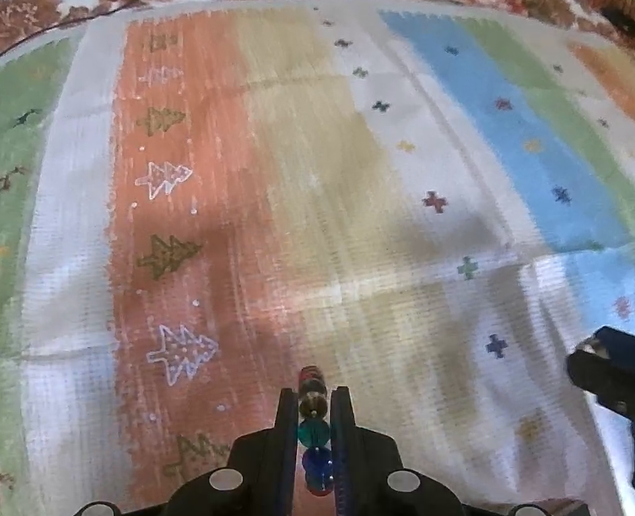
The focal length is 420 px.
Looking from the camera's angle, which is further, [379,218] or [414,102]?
[414,102]

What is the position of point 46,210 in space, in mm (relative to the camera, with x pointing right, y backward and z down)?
(-202, -262, -41)

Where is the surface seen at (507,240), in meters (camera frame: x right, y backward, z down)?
(0.142, -0.288, -0.016)

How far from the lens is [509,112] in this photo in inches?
15.14

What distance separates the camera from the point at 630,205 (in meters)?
0.345

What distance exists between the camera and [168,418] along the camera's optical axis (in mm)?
203

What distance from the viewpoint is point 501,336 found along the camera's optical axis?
0.247m

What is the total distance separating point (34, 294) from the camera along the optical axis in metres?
0.227

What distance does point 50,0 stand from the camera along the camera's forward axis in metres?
0.450

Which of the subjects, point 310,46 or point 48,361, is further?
point 310,46

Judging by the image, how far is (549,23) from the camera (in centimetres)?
57.8

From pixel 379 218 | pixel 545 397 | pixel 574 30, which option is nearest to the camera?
pixel 545 397

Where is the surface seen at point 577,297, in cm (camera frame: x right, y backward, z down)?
(19.7, -26.9, 2.5)

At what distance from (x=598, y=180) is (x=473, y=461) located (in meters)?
0.322

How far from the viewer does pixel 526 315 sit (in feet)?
0.840

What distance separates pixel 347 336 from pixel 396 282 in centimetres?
4.9

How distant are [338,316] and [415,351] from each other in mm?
51

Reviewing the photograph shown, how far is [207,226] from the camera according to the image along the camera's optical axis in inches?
10.66

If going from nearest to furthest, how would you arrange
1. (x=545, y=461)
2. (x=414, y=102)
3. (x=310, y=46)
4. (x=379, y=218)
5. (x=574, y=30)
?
1. (x=545, y=461)
2. (x=379, y=218)
3. (x=414, y=102)
4. (x=310, y=46)
5. (x=574, y=30)

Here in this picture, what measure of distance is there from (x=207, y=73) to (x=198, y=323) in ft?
0.823

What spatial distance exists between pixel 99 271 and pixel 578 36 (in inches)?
32.44
